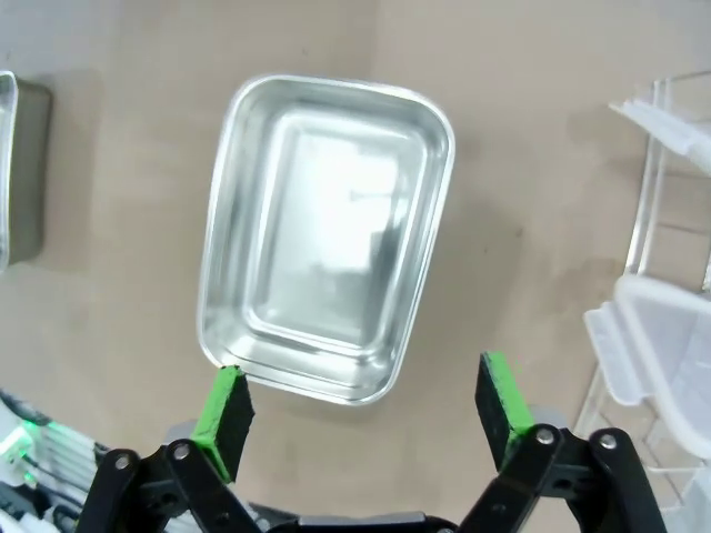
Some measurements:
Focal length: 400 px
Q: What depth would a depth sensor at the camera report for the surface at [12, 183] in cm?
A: Around 25.0 cm.
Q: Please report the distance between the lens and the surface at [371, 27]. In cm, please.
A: The depth is 23.9 cm.
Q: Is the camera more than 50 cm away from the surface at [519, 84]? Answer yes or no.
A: No
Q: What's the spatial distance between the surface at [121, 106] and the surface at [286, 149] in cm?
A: I'd say 15.0 cm.
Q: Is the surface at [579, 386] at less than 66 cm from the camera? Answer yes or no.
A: Yes
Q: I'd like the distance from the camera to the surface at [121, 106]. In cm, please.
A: It's about 26.7 cm away.
